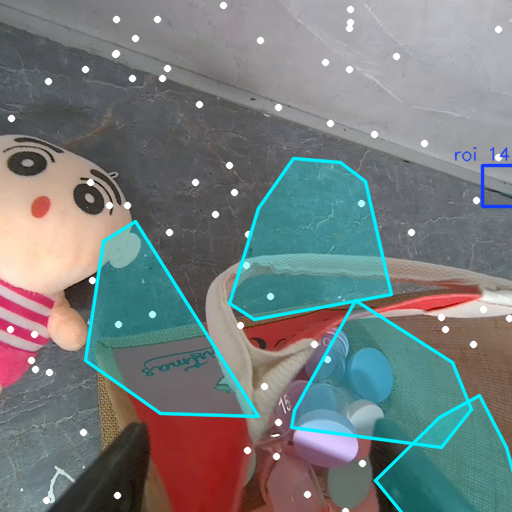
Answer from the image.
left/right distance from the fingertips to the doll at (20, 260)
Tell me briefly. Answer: Around 16.1 cm left.
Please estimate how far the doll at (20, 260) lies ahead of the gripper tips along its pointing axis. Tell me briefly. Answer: Looks like 13.4 cm.
